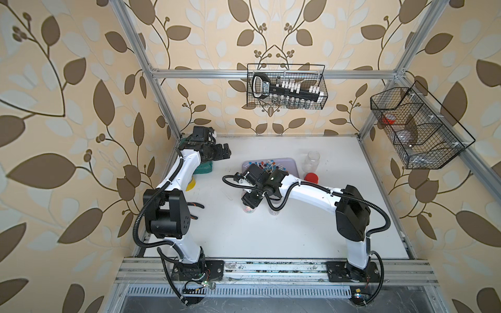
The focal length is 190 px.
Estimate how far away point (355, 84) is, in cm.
99.0
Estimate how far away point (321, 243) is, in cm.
82.7
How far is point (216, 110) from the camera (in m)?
1.12
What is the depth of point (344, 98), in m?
1.05
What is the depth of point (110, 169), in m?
0.71
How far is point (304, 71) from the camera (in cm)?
94.4
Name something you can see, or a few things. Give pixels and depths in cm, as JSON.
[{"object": "black socket set rail", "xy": [261, 87], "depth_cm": 87.6}]
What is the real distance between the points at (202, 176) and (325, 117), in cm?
79.6
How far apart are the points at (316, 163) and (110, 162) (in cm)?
89.7
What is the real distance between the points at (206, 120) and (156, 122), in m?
0.28
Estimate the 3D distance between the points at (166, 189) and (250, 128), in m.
0.81
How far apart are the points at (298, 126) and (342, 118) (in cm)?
26.7
